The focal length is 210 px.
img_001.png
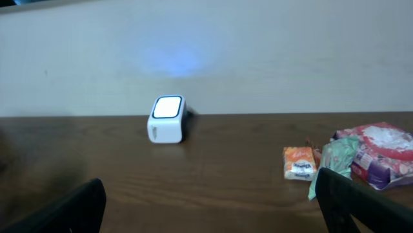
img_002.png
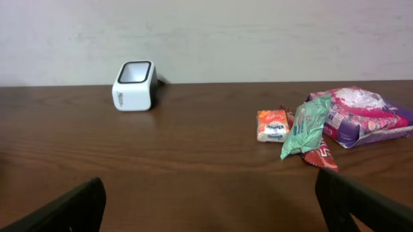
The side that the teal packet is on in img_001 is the right.
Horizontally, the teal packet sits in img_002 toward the right.
